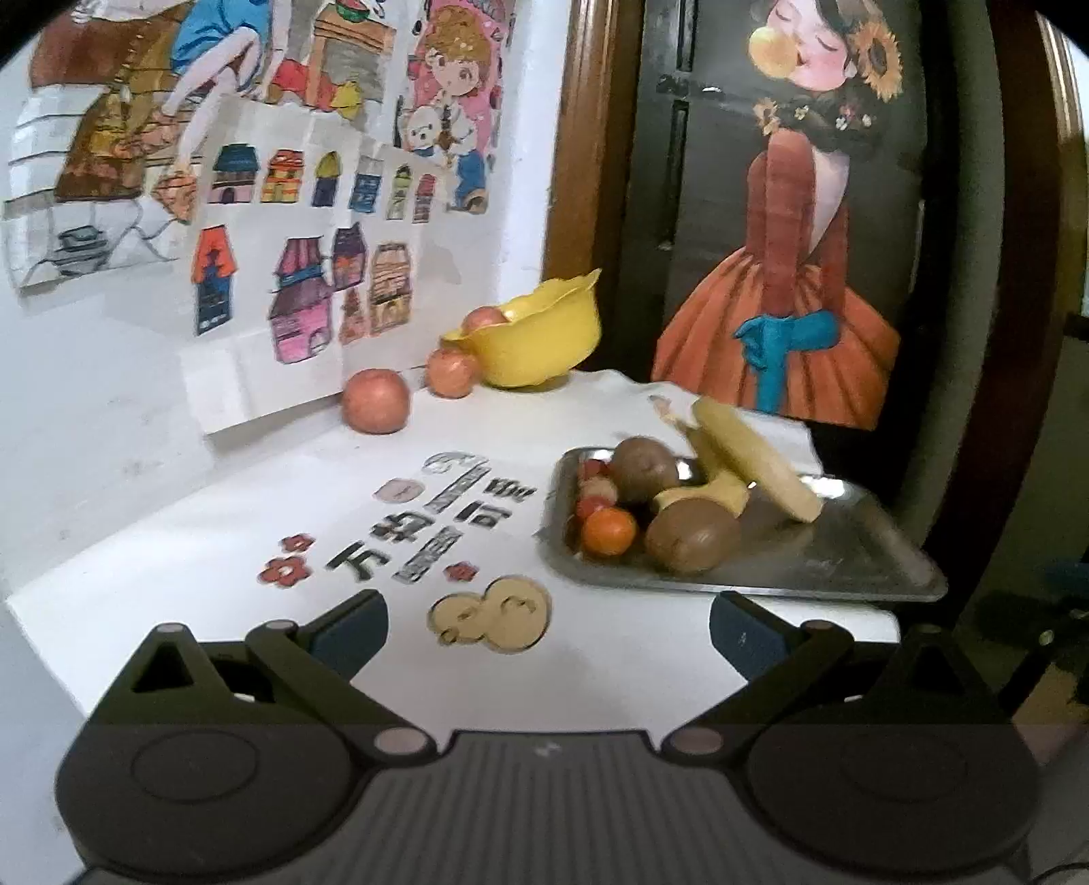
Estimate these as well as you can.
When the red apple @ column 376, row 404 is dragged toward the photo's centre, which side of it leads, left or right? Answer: right
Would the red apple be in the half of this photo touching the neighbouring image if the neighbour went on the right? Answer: no
